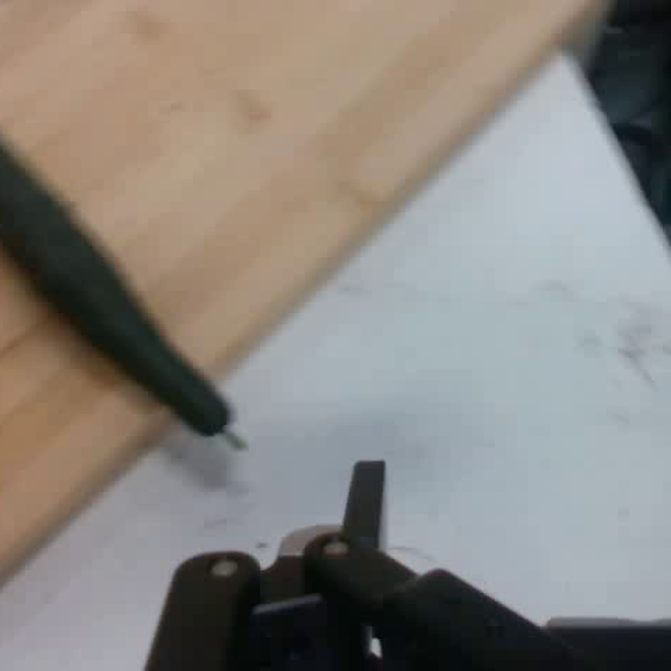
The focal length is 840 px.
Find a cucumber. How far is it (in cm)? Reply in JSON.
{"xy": [80, 285], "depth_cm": 35.7}
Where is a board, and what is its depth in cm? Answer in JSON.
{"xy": [260, 153], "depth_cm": 40.1}
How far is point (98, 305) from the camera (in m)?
0.356
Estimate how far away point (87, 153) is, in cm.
40.0
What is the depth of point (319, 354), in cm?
39.8
